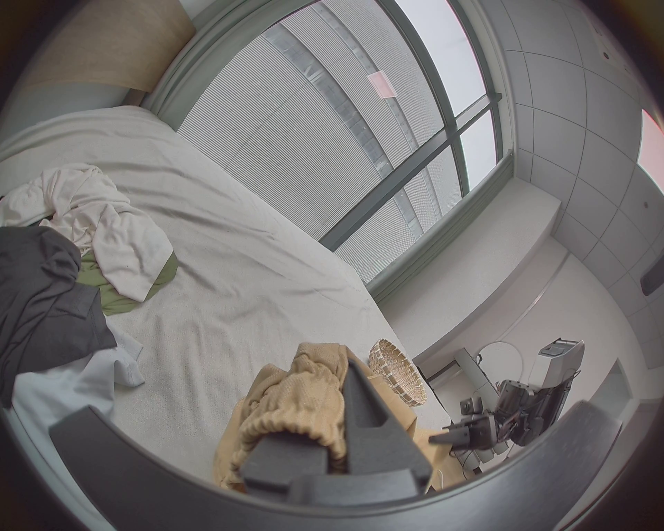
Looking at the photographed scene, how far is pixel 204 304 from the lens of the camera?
0.27m

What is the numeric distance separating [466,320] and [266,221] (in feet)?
7.12

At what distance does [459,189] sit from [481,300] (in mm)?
1224

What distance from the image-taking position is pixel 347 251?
1594 mm

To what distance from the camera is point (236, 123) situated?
774 mm

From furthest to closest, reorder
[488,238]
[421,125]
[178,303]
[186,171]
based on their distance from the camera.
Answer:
[488,238], [421,125], [186,171], [178,303]

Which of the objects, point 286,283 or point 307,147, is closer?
point 286,283

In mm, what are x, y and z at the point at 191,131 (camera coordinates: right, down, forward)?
(-781, -752, 685)

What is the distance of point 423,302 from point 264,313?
6.231 feet

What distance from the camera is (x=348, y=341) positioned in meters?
0.59

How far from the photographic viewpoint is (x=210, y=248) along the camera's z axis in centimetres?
37.2

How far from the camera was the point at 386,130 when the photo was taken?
1109mm

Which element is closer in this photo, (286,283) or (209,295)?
(209,295)

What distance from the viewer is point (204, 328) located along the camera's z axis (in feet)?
0.79

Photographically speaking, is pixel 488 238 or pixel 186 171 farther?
pixel 488 238

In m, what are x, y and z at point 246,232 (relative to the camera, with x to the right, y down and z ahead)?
(-0.284, -0.112, 0.562)

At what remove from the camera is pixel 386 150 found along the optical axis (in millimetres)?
1224

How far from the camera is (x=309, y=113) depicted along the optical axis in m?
0.89

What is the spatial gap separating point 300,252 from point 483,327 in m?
2.48

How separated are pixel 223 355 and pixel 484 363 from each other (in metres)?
2.76

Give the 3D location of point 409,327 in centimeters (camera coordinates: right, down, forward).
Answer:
(87.4, 67.7, 182.5)

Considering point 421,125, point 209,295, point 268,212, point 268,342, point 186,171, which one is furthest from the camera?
point 421,125

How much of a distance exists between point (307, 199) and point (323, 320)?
3.174ft
